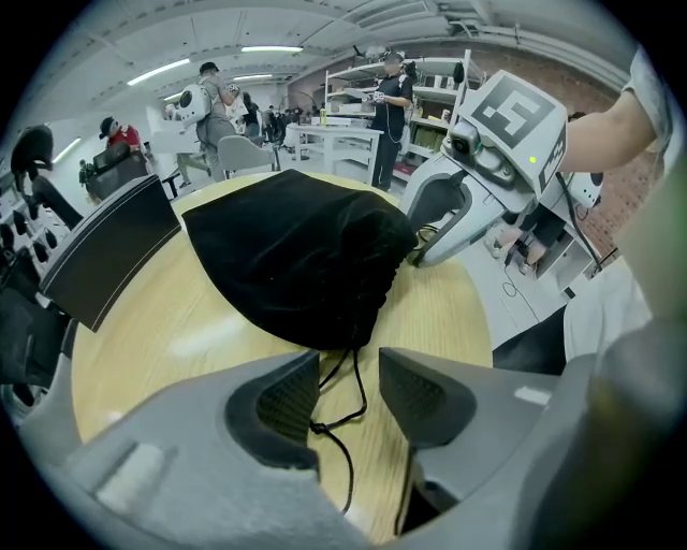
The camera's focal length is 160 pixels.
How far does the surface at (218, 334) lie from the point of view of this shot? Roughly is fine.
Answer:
Maybe 11 centimeters.
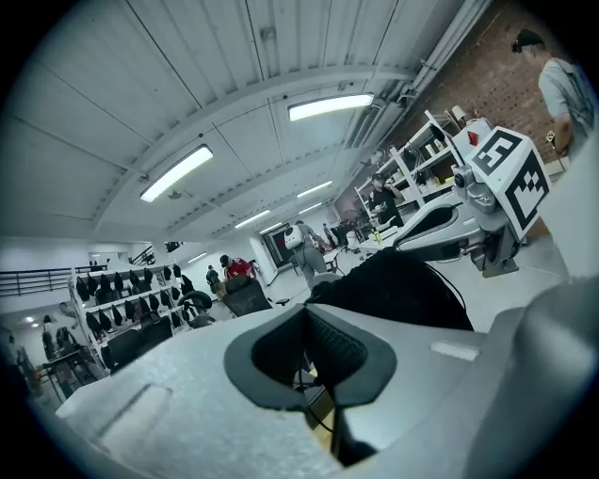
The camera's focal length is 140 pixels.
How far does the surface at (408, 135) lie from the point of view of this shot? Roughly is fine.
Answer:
Maybe 198 centimeters.
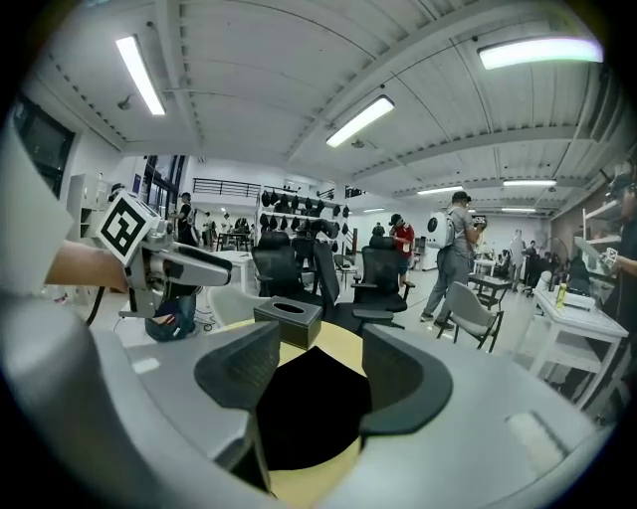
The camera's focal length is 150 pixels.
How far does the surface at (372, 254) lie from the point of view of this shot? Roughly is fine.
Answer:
Maybe 185 centimeters.
